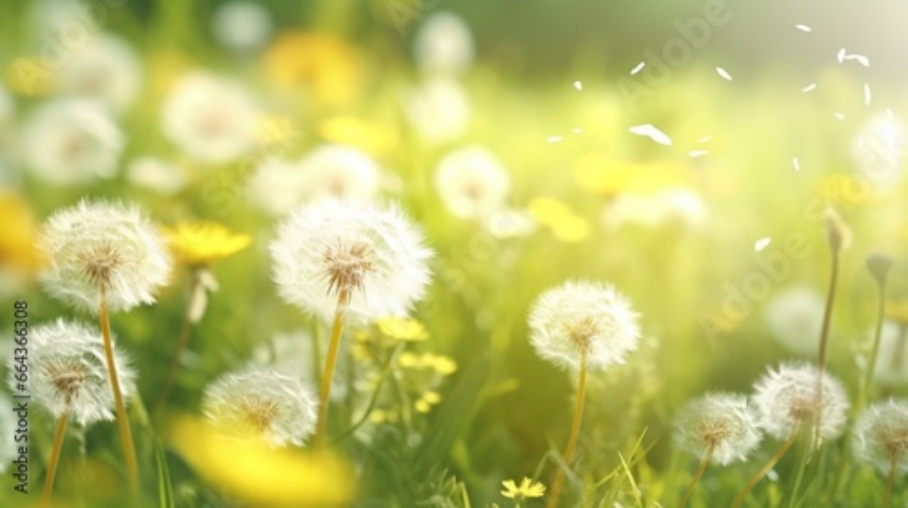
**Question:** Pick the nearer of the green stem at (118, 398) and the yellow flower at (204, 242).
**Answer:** the green stem

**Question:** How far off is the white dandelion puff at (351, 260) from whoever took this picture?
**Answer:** about 24.8 inches

